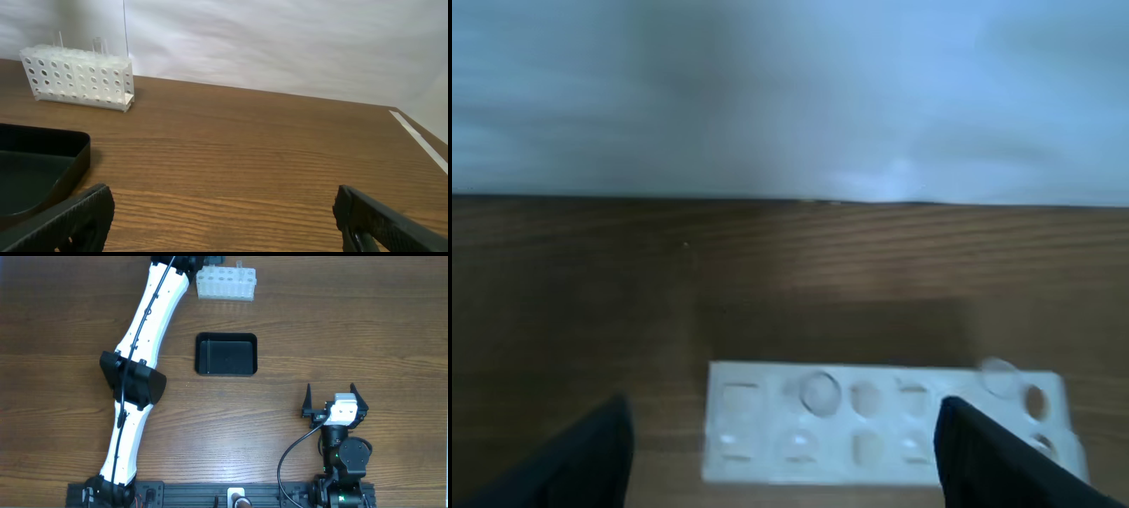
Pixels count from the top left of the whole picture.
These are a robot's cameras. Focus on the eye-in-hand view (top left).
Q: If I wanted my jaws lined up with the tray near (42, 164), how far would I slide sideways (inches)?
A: left 9.9 inches
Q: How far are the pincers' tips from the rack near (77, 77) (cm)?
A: about 43.2 centimeters
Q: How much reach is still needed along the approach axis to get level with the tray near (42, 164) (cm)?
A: about 17.3 centimeters
